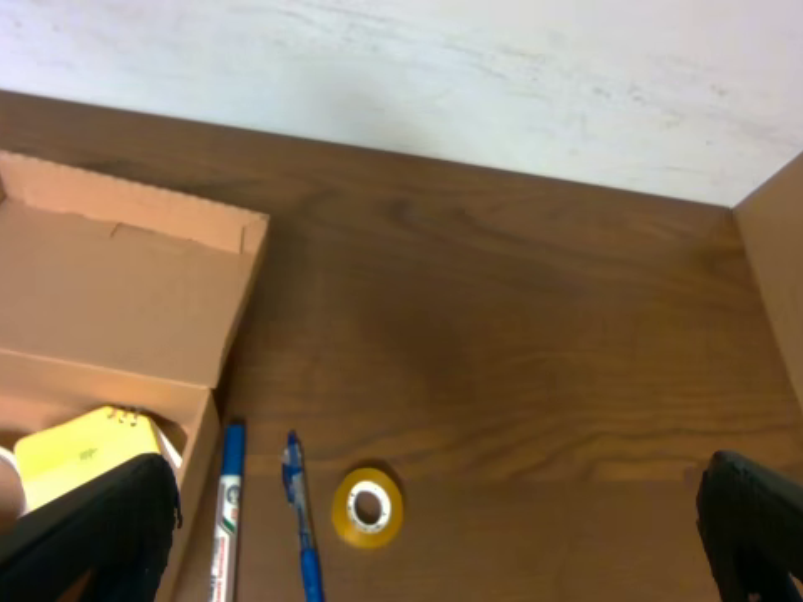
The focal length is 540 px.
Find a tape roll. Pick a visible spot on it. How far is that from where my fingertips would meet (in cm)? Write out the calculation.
Where the fingertips would meet: at (432, 497), depth ≈ 9.5 cm
Tape roll: at (365, 534), depth ≈ 40.8 cm
Ahead = object depth − fingertip depth = 40.8 − 9.5 = 31.3 cm
Right of the fingertips ≈ -5.1 cm
Down from the fingertips ≈ 14.3 cm
Distance = √(ahead² + right² + down²) = √(31.3² + (-5.1)² + 14.3²) = 34.8 cm
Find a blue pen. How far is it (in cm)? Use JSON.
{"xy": [291, 457], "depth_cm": 42.9}
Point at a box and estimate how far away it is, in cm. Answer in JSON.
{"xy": [79, 270], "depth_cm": 37.7}
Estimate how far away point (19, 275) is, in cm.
36.0
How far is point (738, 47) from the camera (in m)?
0.508
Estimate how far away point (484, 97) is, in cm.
55.0
